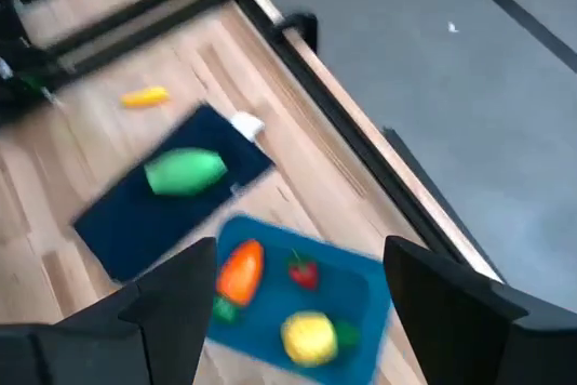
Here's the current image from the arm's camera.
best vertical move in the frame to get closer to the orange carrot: down
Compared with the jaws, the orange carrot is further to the left in the image.
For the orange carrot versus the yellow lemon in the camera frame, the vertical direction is up.
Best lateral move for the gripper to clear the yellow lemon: left.
